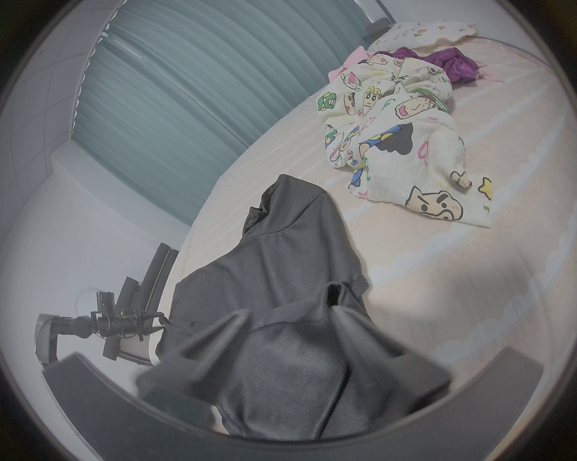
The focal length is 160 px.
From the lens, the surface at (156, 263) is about 1.652 m away.
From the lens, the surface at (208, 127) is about 1.319 m away.
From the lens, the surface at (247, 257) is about 0.257 m away.
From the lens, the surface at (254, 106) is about 1.209 m away.
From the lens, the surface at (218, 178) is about 1.770 m away.
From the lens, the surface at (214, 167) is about 1.656 m away.
